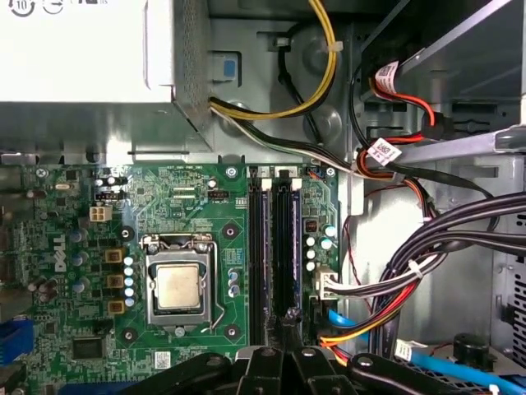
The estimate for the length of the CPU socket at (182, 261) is 6.7 cm.
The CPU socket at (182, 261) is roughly 4.7 cm across.
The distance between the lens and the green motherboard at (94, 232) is 23.3 cm.
